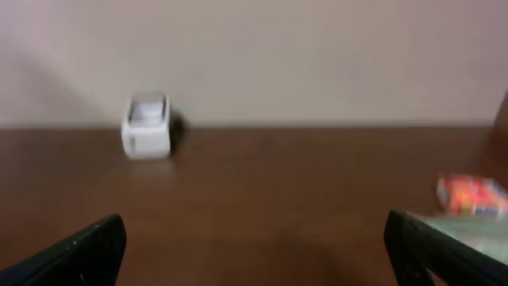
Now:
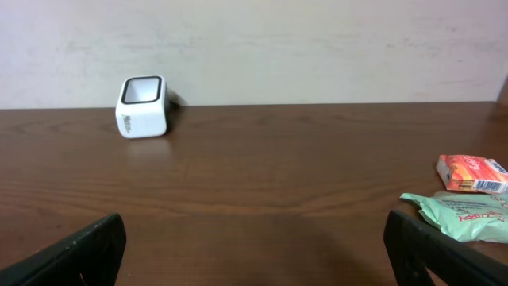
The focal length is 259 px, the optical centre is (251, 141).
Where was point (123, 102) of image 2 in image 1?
[129, 124]
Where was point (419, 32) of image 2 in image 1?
[416, 57]
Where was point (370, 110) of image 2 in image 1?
[370, 131]
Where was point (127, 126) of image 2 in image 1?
[132, 148]
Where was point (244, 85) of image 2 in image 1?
[247, 106]
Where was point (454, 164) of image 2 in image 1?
[453, 188]
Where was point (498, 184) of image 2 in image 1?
[497, 209]
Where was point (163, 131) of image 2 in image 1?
[168, 153]
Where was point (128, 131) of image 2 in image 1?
[133, 152]
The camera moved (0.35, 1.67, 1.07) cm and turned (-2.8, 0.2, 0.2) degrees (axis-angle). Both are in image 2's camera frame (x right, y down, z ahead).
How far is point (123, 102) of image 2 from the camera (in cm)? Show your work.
Same point in image 1: (129, 124)
Lens distortion: small
Without the rotation = (129, 124) rotated by (2.8, -0.2, -0.2) degrees = (127, 112)
Shift in y = 112 - 102 = 10 px
Pixels from centre = 112 - 141 = -29 px
Depth = (focal length × move down - pixels from centre × move ahead) / shift = (259 × 1.67 - (-29) × 1.07) / 10 = (432.53 - (-31.03)) / 10 = 463.56 / 10 = 46.4 cm
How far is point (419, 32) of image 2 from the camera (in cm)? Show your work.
Same point in image 1: (416, 57)
Lens distortion: small
Without the rotation = (416, 57) rotated by (2.8, -0.2, -0.2) degrees = (417, 42)
Shift in y = 42 - 32 = 10 px
Pixels from centre = 42 - 141 = -99 px
Depth = (focal length × move down - pixels from centre × move ahead) / shift = (259 × 1.67 - (-99) × 1.07) / 10 = (432.53 - (-105.93)) / 10 = 538.46 / 10 = 53.8 cm
